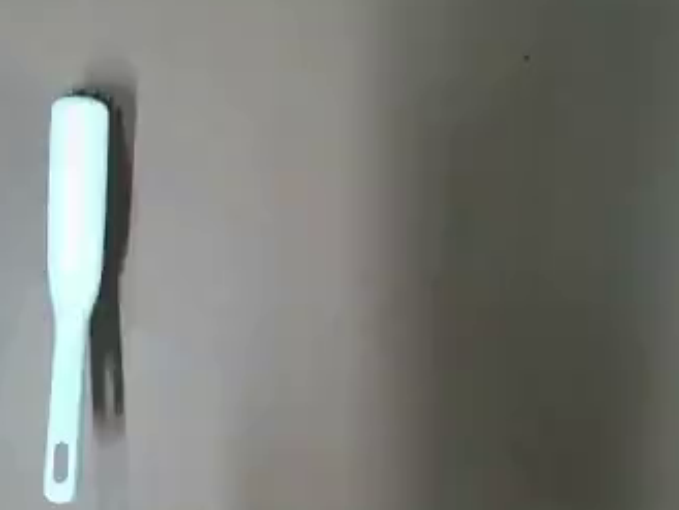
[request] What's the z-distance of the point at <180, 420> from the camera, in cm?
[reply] 60.9
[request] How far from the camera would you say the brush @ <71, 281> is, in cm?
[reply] 54.4
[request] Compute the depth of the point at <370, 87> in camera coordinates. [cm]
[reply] 59.5
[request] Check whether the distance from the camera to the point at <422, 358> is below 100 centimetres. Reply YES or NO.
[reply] YES
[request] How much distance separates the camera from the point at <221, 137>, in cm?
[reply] 58.8
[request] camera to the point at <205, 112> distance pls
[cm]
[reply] 58.5
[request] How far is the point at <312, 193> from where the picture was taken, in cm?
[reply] 60.0
